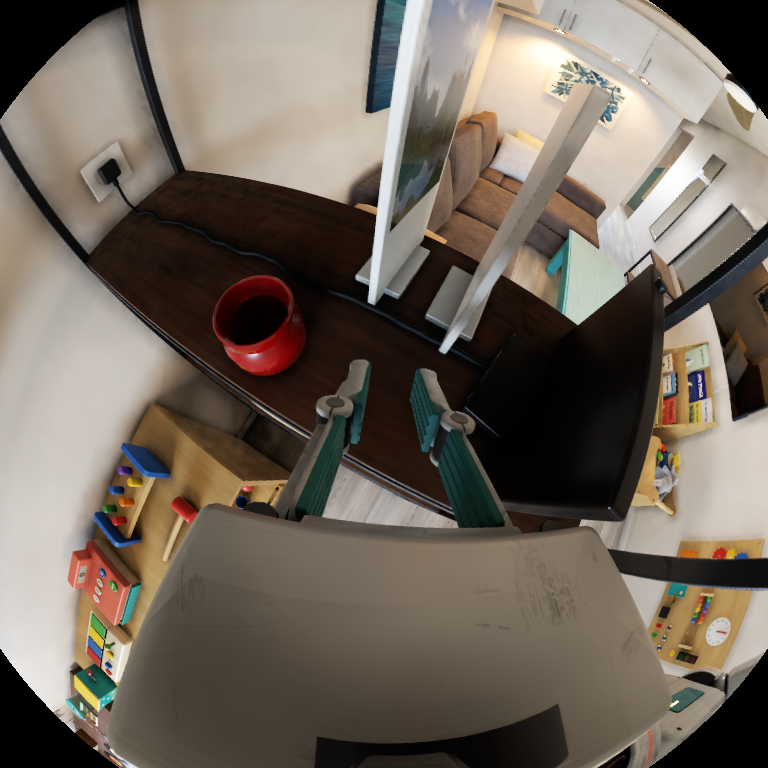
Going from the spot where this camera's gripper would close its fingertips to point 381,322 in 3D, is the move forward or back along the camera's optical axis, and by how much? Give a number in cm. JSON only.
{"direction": "forward", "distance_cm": 8.8}

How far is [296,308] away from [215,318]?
0.065m

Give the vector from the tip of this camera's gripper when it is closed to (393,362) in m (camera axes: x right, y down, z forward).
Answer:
(0.004, -0.025, 0.076)

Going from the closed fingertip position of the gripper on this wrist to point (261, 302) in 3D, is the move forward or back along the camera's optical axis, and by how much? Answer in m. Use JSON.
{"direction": "forward", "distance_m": 0.053}

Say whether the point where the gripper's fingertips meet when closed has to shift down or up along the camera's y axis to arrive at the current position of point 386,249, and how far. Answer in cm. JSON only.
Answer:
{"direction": "up", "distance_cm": 10.9}

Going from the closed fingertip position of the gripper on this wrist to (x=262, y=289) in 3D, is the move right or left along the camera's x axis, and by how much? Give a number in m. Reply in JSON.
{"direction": "left", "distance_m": 0.103}

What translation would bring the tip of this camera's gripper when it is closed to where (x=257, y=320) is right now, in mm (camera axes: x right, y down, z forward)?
(-122, -64, 65)

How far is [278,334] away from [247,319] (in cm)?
7.8

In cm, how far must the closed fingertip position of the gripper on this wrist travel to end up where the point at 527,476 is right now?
10.1

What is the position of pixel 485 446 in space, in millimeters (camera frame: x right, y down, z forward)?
(89, 55, 232)

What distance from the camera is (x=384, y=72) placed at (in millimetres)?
572

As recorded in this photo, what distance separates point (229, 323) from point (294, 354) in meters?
0.065

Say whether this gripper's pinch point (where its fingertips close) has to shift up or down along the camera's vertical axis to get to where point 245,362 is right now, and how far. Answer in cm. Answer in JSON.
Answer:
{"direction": "up", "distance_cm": 2.2}

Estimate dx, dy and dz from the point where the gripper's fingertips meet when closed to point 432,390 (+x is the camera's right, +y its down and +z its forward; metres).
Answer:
(0.022, -0.002, -0.018)

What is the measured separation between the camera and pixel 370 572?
41mm

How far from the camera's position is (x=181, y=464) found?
579mm

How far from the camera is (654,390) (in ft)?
0.313

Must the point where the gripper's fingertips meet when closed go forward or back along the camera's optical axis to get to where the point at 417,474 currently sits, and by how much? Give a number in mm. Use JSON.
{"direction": "forward", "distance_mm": 47}

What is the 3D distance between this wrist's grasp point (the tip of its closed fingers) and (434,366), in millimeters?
91

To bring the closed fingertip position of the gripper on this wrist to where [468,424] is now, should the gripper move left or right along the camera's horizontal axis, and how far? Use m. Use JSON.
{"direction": "right", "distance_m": 0.034}
